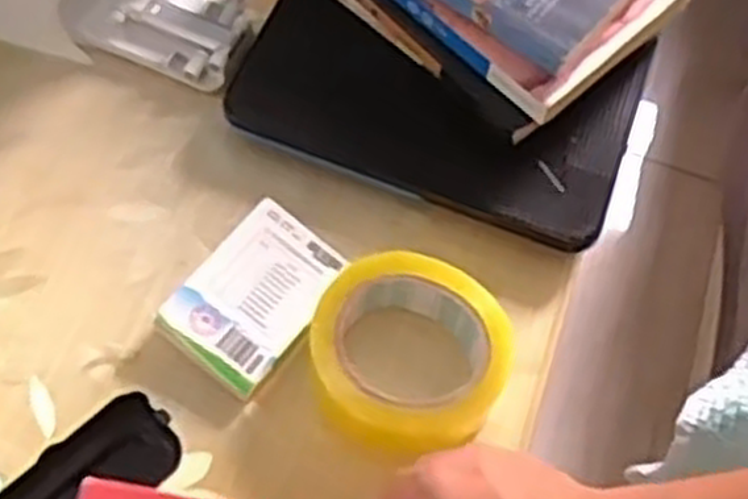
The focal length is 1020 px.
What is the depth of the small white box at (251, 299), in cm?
60.6
